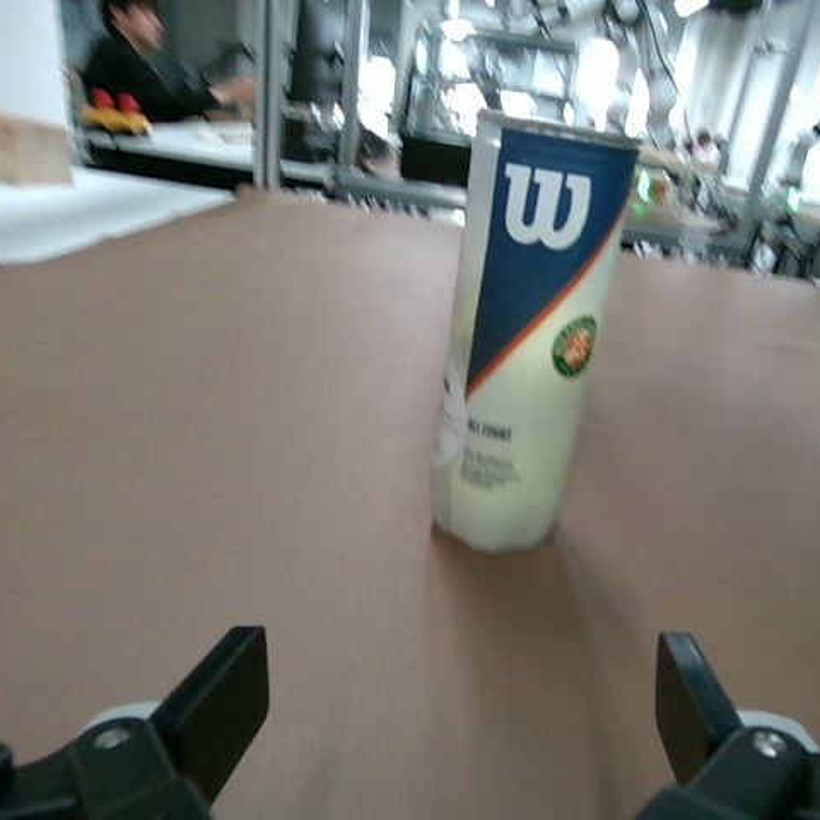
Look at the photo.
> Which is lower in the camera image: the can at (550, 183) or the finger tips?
the finger tips
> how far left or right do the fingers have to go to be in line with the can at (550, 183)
right 2.9 centimeters
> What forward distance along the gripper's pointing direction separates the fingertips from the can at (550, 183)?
~11.9 centimeters
